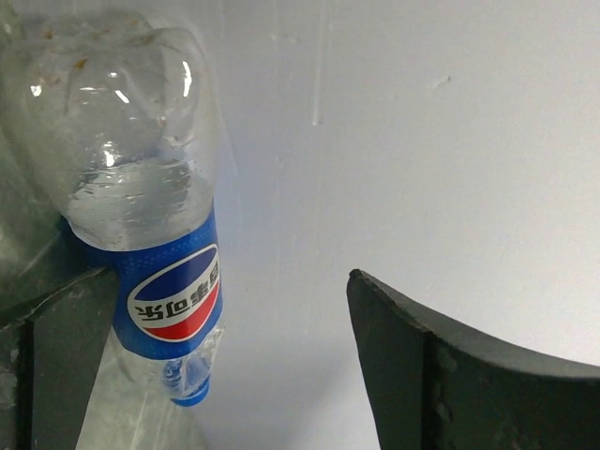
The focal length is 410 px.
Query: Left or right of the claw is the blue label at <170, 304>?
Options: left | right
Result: left
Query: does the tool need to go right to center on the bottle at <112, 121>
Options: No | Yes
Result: No
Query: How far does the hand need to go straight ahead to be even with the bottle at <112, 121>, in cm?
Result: 2.1 cm.
